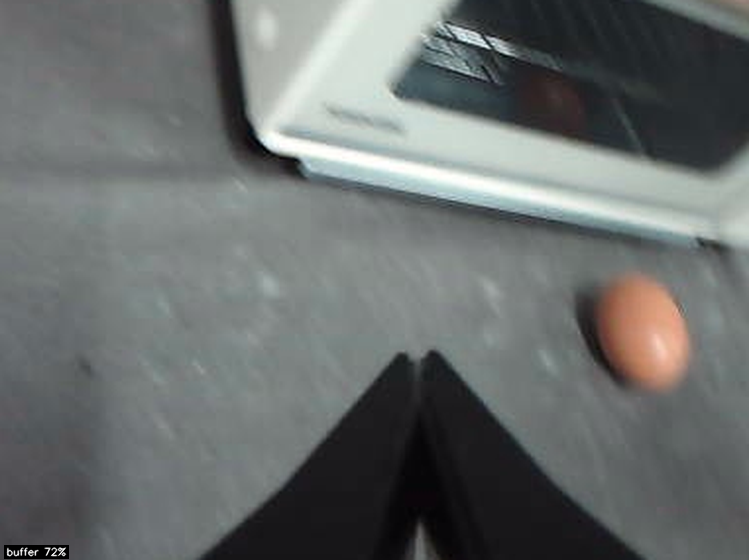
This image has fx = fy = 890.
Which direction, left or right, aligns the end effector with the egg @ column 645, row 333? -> Right.
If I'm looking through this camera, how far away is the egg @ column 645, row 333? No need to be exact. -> 44cm.
